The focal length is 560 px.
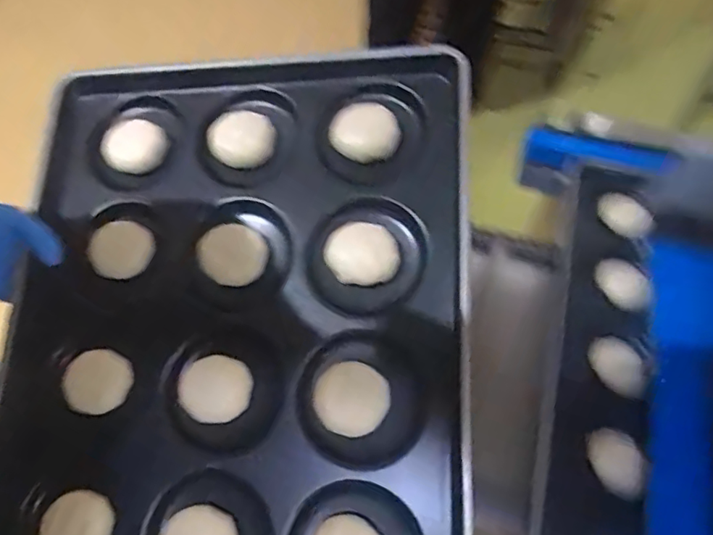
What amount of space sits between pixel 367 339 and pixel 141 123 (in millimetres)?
304

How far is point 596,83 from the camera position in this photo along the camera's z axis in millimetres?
1973

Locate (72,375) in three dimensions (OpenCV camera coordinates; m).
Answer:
(-0.248, 0.094, 0.471)

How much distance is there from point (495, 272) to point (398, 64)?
0.412 metres

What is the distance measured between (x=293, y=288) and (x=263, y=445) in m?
0.130

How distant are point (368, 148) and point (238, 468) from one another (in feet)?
0.962

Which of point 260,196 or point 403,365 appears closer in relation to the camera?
point 403,365

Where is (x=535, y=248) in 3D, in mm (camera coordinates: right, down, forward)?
(247, -27, 790)

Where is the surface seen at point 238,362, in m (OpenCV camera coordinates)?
(-0.100, 0.079, 0.461)

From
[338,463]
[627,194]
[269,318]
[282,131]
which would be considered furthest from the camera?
[627,194]

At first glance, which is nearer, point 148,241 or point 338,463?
point 338,463

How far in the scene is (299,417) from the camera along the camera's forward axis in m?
0.445

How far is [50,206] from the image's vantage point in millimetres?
517

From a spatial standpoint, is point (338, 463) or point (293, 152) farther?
point (293, 152)

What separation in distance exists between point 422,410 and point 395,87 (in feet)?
0.934

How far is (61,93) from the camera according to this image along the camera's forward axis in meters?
0.544

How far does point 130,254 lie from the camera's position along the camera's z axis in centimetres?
50.8

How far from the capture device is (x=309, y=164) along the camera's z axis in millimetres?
509

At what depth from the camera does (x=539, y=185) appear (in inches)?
35.69

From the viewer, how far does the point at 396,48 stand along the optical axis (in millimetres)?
499

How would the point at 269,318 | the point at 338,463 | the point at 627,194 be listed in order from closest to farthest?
the point at 338,463 → the point at 269,318 → the point at 627,194

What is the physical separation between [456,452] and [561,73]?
1.899m

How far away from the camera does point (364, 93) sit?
20.10 inches
